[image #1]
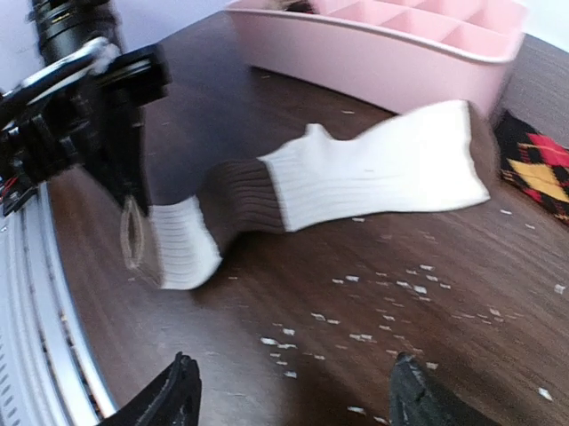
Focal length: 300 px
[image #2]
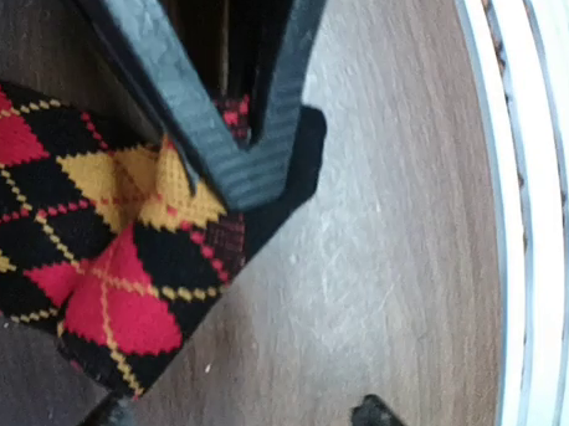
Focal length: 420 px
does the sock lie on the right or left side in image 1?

Right.

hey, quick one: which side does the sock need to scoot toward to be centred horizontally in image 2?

Right.

